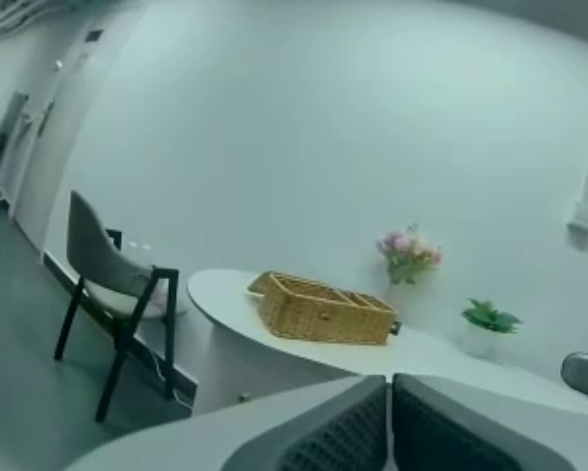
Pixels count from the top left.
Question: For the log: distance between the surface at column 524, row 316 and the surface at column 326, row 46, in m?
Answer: A string stretched from the surface at column 524, row 316 to the surface at column 326, row 46 would measure 1.51m.

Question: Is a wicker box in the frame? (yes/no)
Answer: Yes

